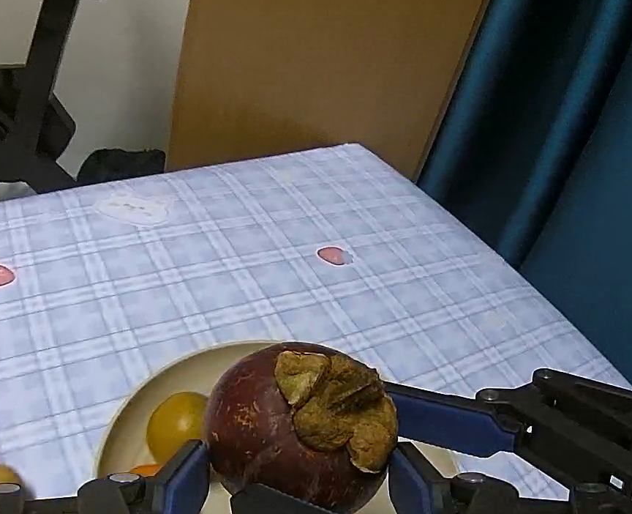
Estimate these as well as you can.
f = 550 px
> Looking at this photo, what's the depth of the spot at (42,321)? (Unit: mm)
approximately 317 millimeters
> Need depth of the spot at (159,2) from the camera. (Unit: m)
approximately 1.06 meters
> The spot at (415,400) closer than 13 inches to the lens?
yes
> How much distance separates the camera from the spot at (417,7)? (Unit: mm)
approximately 548 millimeters
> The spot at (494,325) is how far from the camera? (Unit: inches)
approximately 17 inches
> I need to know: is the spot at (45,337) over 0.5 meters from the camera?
no
